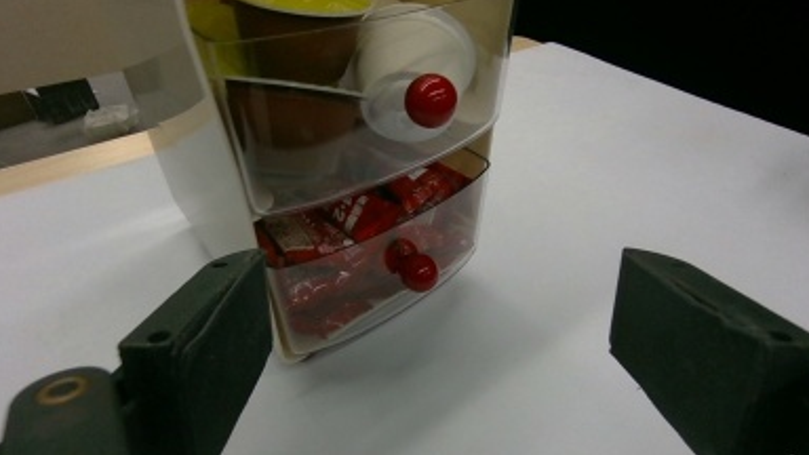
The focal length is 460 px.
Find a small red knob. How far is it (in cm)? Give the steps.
Location: (430, 95)
Endpoints: (430, 74), (430, 127)
Size in the image = 127 - 74 = 53 px
Actual size ≈ 1.6 cm
Depth = focal length * actual size / size in the image = 460 * 1.6 / 53 = 13.9 cm
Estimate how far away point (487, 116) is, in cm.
19.7
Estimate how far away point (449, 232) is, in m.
0.23
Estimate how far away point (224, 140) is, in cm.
13.5
